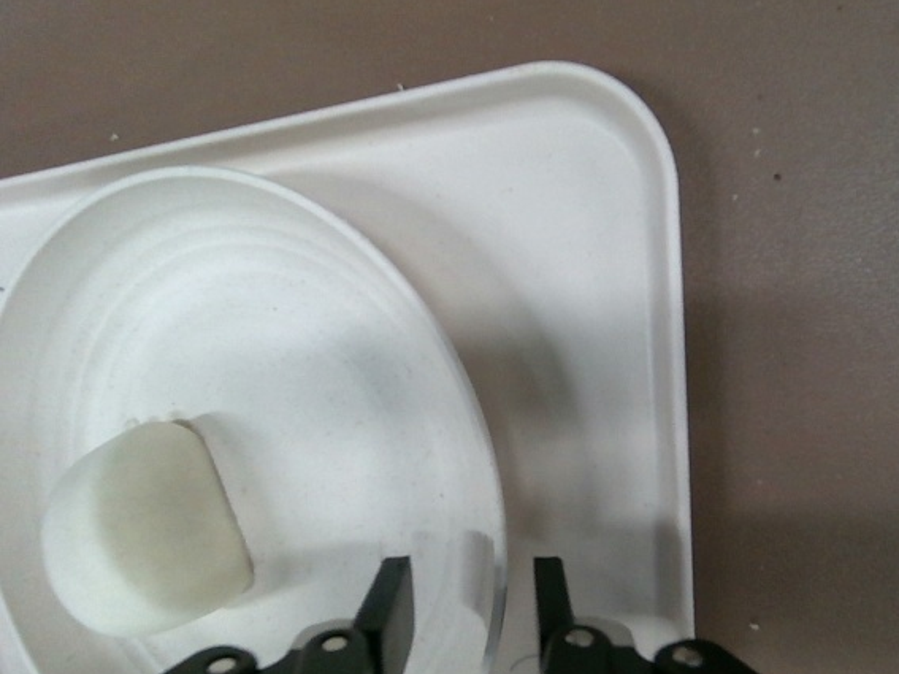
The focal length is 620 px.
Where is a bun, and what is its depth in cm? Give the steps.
Pixel: (145, 528)
Edges: (100, 447), (174, 627)
Apparent size = sqrt((174 - 100)^2 + (627 - 447)^2) = 195 px
True size ≈ 5.8 cm
Distance from the camera = focal length * true size / apparent size = 620 * 5.8 / 195 = 18.4 cm
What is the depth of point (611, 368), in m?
0.158
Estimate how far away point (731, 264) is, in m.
0.150
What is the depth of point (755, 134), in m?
0.145
